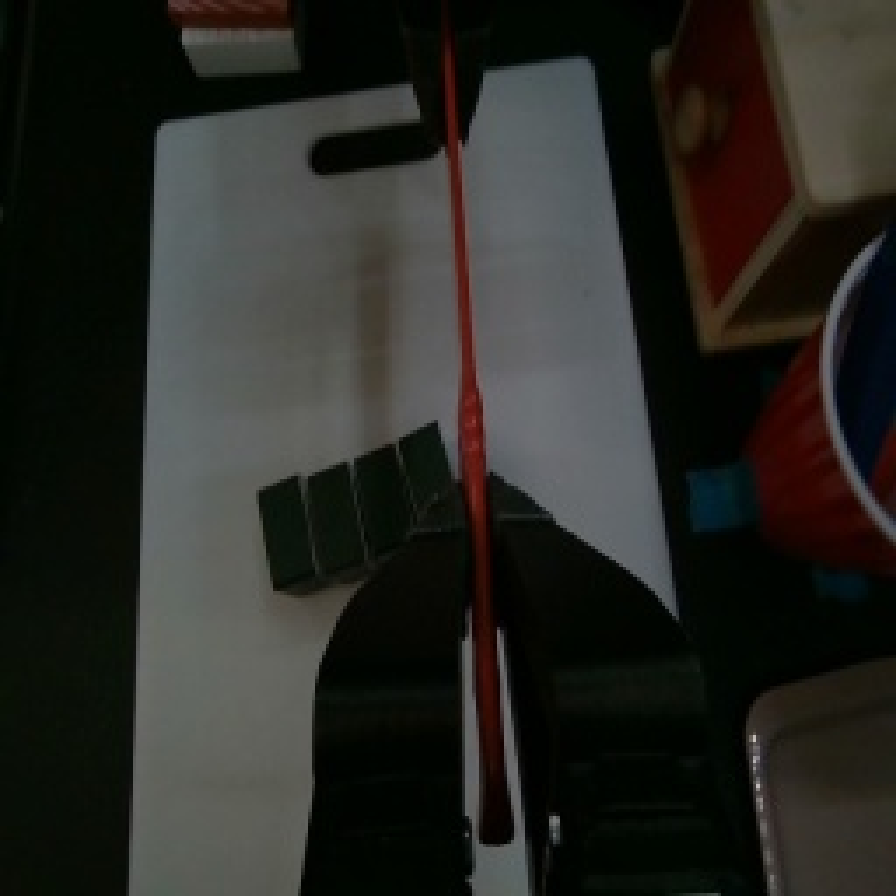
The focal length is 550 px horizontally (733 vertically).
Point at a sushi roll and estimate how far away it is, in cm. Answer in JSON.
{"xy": [365, 509], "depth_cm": 25.8}
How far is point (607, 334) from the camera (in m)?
0.308
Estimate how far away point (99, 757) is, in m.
0.284
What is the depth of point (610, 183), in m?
0.329
